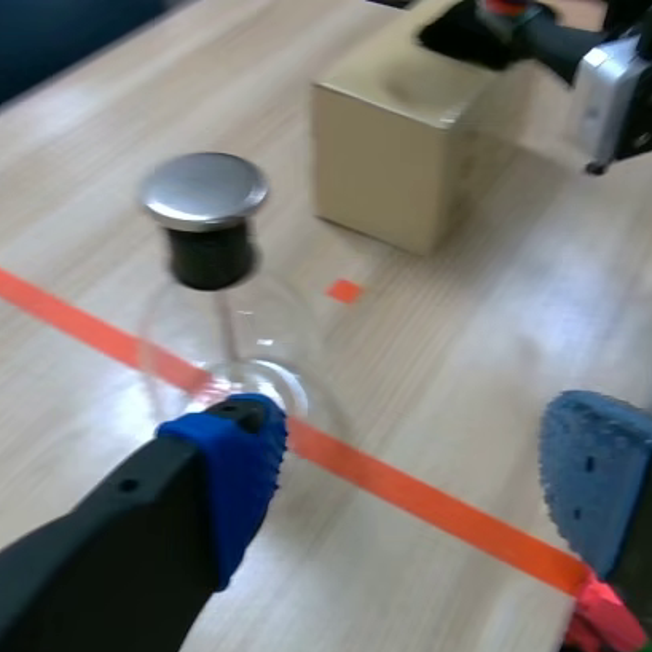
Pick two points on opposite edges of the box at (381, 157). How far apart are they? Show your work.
True size ~ 13.9 cm
Endpoints: (328, 219), (463, 64)
Size in pixels = sqrt((463 - 328)**2 + (219 - 64)**2) = 206 px
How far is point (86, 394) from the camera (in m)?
0.375
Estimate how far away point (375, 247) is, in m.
0.456
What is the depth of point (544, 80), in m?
0.599
